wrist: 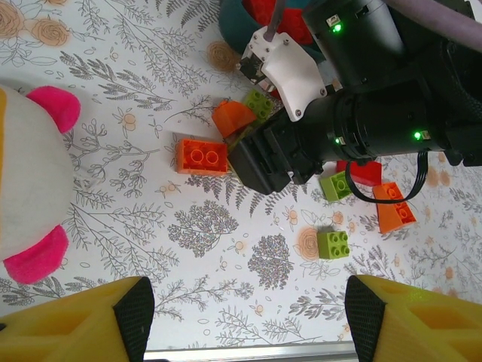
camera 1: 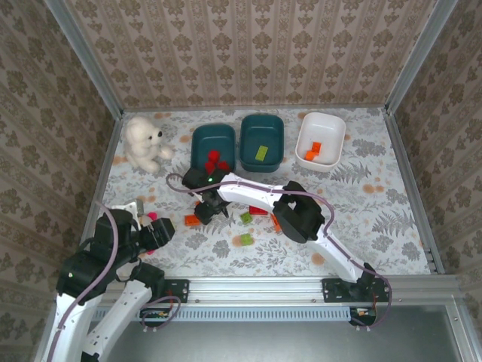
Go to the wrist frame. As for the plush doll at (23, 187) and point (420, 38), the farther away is the plush doll at (23, 187).
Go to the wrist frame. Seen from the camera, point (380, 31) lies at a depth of 15.8 cm.
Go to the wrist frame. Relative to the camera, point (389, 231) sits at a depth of 41.1 cm.
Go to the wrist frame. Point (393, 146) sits 20.2 cm from the camera.
